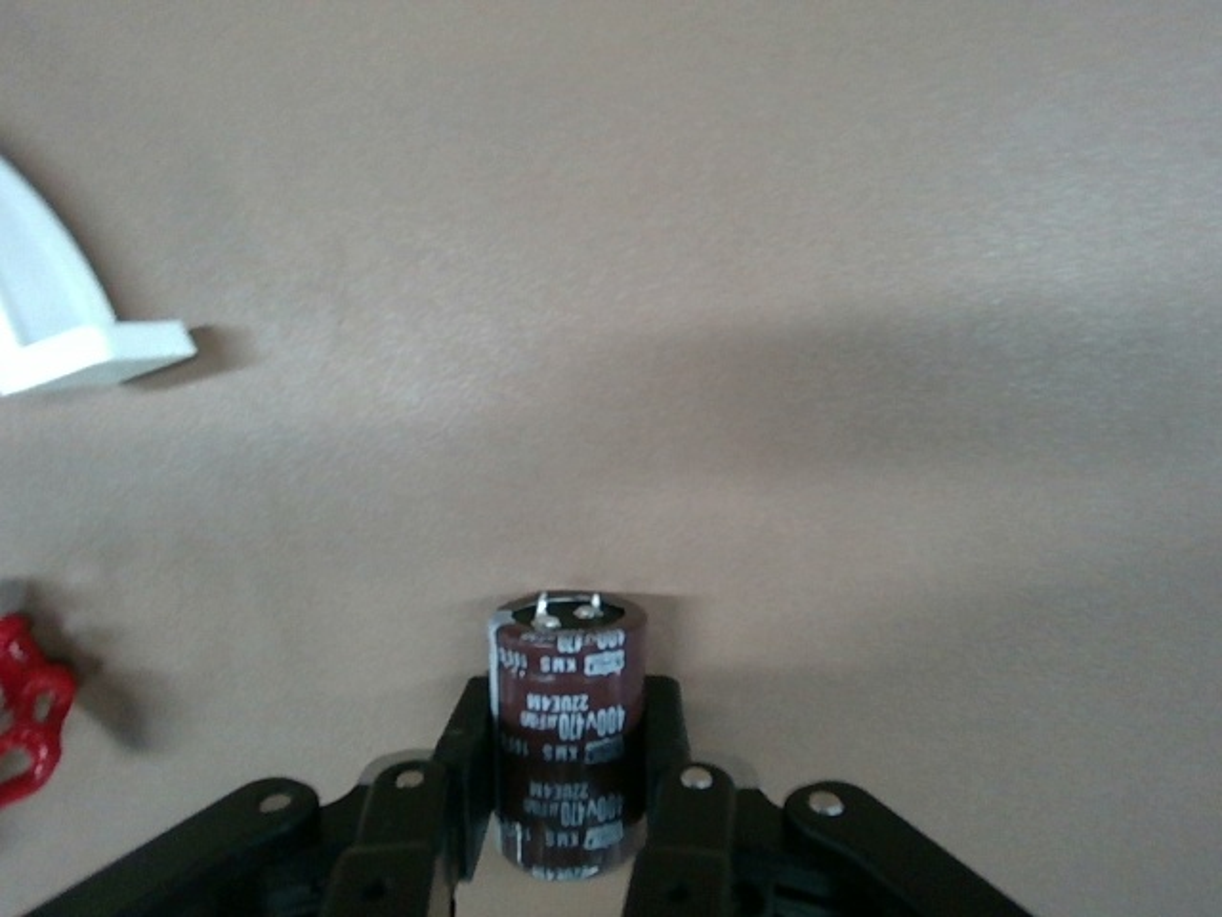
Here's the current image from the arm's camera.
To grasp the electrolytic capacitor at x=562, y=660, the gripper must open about 24 millimetres.
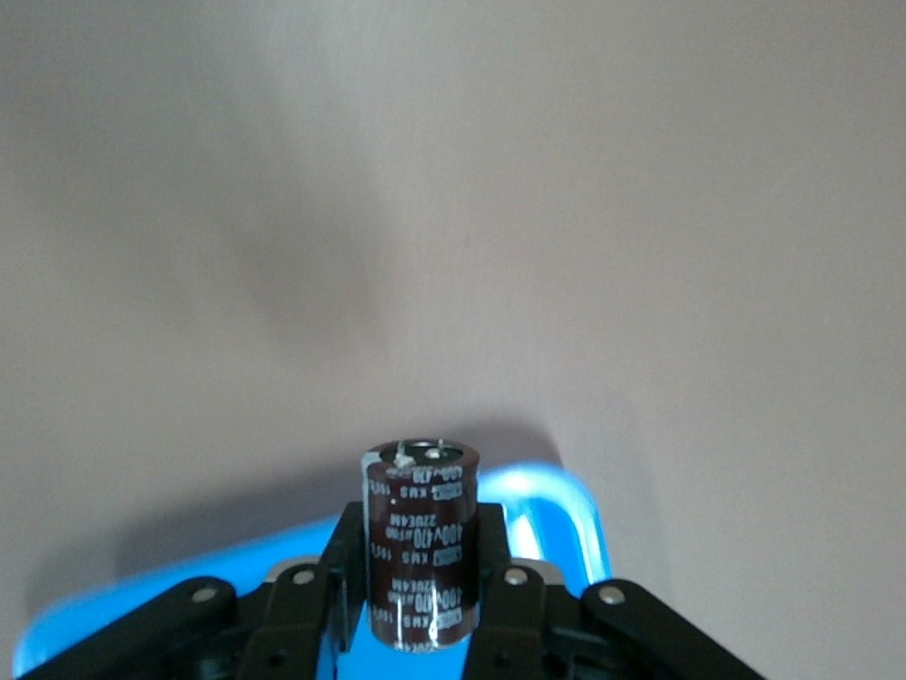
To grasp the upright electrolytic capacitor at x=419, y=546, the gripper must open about 27 millimetres.
